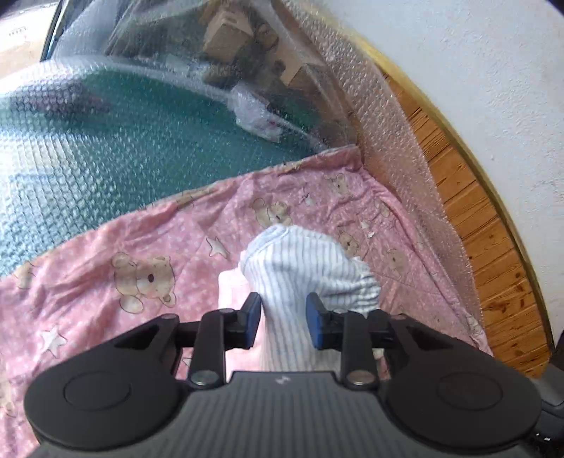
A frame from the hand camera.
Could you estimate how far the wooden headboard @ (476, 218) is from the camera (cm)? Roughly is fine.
45
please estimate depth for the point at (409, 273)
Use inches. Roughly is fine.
19
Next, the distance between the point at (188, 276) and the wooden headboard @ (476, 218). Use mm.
549
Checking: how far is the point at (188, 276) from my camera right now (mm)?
235
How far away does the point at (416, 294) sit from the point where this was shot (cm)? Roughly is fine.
46
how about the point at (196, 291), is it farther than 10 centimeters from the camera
Yes
